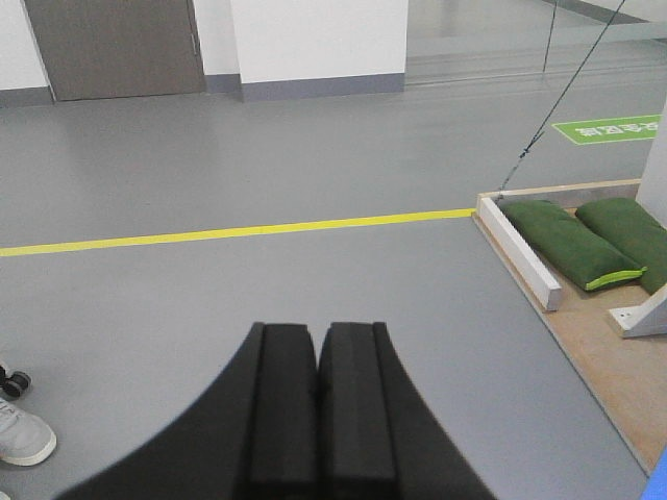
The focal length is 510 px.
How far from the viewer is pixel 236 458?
84 millimetres

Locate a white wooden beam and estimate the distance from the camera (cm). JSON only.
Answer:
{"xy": [517, 250], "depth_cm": 152.0}

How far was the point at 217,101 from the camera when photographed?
305.2 cm

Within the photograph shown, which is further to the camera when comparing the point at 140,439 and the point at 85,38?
the point at 85,38

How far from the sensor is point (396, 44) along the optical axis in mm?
2929

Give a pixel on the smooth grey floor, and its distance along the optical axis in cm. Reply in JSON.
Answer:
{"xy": [314, 166], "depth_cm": 226.3}

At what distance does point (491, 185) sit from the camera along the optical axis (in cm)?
203.4

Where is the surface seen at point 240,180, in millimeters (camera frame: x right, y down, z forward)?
(-337, -199, 2179)

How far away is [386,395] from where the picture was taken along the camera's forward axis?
10.7 cm

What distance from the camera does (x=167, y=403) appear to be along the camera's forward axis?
121.6cm

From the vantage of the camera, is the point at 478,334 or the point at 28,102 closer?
the point at 478,334

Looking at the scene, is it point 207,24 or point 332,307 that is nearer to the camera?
point 332,307

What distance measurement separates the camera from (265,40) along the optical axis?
9.394ft

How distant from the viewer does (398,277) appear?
156.8 cm

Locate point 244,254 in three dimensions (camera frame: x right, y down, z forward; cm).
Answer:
(-25.1, 8.9, 171.7)

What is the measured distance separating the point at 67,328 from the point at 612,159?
84.53 inches

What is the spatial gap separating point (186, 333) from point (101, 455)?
1.219ft

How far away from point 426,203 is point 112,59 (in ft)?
7.208

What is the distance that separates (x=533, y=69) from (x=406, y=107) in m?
1.023
